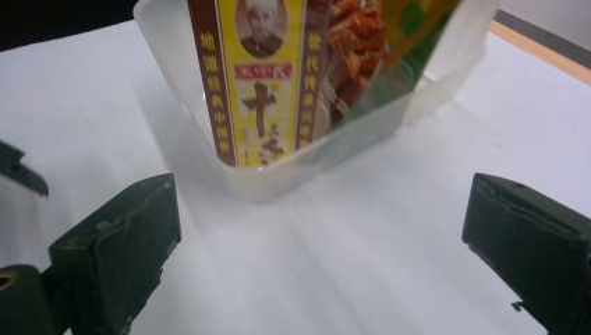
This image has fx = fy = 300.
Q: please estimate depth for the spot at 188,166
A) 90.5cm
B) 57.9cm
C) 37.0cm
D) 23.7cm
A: D) 23.7cm
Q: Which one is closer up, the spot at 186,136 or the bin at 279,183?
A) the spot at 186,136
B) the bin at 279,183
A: B) the bin at 279,183
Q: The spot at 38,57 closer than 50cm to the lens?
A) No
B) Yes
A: B) Yes
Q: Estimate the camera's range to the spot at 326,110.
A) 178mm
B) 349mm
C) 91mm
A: A) 178mm
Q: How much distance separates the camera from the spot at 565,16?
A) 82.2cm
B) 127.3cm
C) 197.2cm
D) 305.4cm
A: B) 127.3cm
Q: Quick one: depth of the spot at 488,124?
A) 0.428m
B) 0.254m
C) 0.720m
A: B) 0.254m
